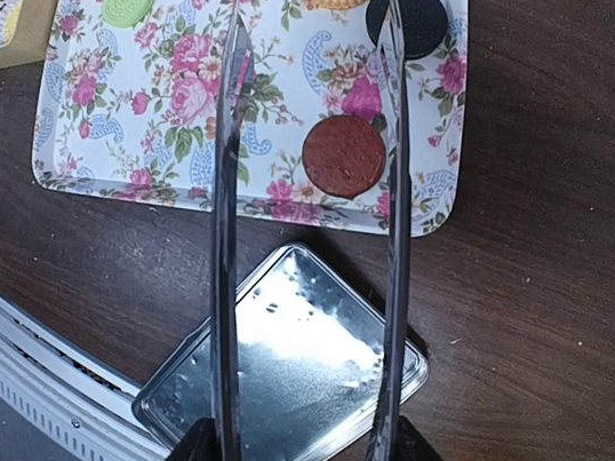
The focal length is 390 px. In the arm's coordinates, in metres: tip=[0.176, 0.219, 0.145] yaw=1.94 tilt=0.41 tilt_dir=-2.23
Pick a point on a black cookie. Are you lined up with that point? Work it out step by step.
Black cookie: at (423, 13)
Spot straight below the gripper: (352, 308)
Gap right in the picture ≈ 0.047 m
Gap up in the picture ≈ 0.165 m
Picture right, in the arm's axes = (cos(yaw), sin(yaw)) = (cos(1.94), sin(1.94)) = (-0.361, 0.933)
Picture up, in the arm's axes = (-sin(yaw), cos(yaw)) = (-0.933, -0.361)
Move = gap right * picture right + gap up * picture up = 0.047 * (-0.361, 0.933) + 0.165 * (-0.933, -0.361) = (-0.171, -0.016) m
Target = tip + move = (0.176, 0.219) + (-0.171, -0.016) = (0.005, 0.203) m
Length of the move = sqrt((-0.171)^2 + (-0.016)^2) = 0.172 m
Lined up (within 0.02 m)? 0.172 >= 0.02, so no
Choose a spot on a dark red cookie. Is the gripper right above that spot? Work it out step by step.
Dark red cookie: at (344, 151)
Spot straight below the gripper: (352, 308)
Gap right in the picture ≈ -0.002 m
Gap up in the picture ≈ 0.087 m
Picture right, in the arm's axes = (cos(yaw), sin(yaw)) = (cos(1.94), sin(1.94)) = (-0.361, 0.933)
Picture up, in the arm's axes = (-sin(yaw), cos(yaw)) = (-0.933, -0.361)
Move = gap right * picture right + gap up * picture up = -0.002 * (-0.361, 0.933) + 0.087 * (-0.933, -0.361) = (-0.080, -0.033) m
Target = tip + move = (0.176, 0.219) + (-0.080, -0.033) = (0.096, 0.186) m
Length of the move = sqrt((-0.080)^2 + (-0.033)^2) = 0.087 m
Lined up (within 0.02 m)? 0.087 >= 0.02, so no
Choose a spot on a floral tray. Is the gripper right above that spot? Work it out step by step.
Floral tray: at (126, 127)
Spot straight below the gripper: (352, 308)
Gap right in the picture ≈ -0.149 m
Gap up in the picture ≈ 0.117 m
Picture right, in the arm's axes = (cos(yaw), sin(yaw)) = (cos(1.94), sin(1.94)) = (-0.361, 0.933)
Picture up, in the arm's axes = (-sin(yaw), cos(yaw)) = (-0.933, -0.361)
Move = gap right * picture right + gap up * picture up = -0.149 * (-0.361, 0.933) + 0.117 * (-0.933, -0.361) = (-0.055, -0.181) m
Target = tip + move = (0.176, 0.219) + (-0.055, -0.181) = (0.121, 0.038) m
Length of the move = sqrt((-0.055)^2 + (-0.181)^2) = 0.189 m
Lined up (within 0.02 m)? 0.189 >= 0.02, so no
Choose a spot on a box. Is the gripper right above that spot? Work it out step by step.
Box: at (28, 47)
Spot straight below the gripper: (352, 308)
Gap right in the picture ≈ -0.232 m
Gap up in the picture ≈ 0.190 m
Picture right, in the arm's axes = (cos(yaw), sin(yaw)) = (cos(1.94), sin(1.94)) = (-0.361, 0.933)
Picture up, in the arm's axes = (-sin(yaw), cos(yaw)) = (-0.933, -0.361)
Move = gap right * picture right + gap up * picture up = -0.232 * (-0.361, 0.933) + 0.190 * (-0.933, -0.361) = (-0.094, -0.285) m
Target = tip + move = (0.176, 0.219) + (-0.094, -0.285) = (0.082, -0.066) m
Length of the move = sqrt((-0.094)^2 + (-0.285)^2) = 0.300 m
Lined up (within 0.02 m)? 0.300 >= 0.02, so no
